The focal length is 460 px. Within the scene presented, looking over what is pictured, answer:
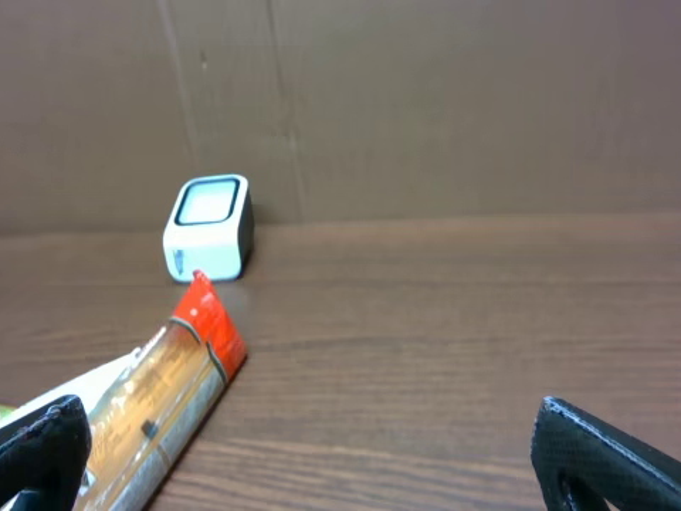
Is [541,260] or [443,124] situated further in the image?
[443,124]

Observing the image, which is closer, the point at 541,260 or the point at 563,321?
the point at 563,321

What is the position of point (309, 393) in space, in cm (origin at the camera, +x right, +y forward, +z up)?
(-2.4, 35.4, -10.6)

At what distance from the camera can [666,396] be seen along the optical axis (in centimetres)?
32.4

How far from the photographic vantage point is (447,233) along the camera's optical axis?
22.84 inches

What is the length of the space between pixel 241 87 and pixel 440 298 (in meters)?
0.37

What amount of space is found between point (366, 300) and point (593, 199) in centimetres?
33.4

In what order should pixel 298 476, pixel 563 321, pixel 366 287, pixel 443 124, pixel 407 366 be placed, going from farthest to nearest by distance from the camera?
pixel 443 124, pixel 366 287, pixel 563 321, pixel 407 366, pixel 298 476

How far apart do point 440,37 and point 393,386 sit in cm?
40.1

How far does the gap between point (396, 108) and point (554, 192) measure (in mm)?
223

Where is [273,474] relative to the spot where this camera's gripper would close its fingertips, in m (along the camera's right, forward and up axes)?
(-0.037, 0.198, -0.106)

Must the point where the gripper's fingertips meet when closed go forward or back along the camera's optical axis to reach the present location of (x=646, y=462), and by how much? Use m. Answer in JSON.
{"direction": "back", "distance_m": 0.025}

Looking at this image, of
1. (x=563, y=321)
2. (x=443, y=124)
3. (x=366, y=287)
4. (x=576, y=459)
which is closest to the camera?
(x=576, y=459)

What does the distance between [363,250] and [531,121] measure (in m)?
0.25

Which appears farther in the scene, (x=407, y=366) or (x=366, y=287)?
(x=366, y=287)

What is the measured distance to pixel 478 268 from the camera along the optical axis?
1.626ft

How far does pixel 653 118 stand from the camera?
54.1 cm

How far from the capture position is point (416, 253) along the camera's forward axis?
543 mm

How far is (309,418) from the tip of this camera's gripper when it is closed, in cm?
25.3

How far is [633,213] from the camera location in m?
0.57

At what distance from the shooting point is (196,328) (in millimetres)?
348

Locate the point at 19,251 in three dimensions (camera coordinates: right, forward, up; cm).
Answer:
(-50.7, 68.7, 0.6)

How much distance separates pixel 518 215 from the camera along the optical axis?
604 mm

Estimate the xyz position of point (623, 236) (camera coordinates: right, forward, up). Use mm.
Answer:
(311, 527, 21)

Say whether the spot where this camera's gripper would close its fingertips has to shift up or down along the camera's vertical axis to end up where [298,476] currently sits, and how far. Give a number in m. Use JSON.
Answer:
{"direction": "down", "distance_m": 0.106}

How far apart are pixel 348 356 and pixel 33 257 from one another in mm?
545

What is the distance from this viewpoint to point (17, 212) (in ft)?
2.45
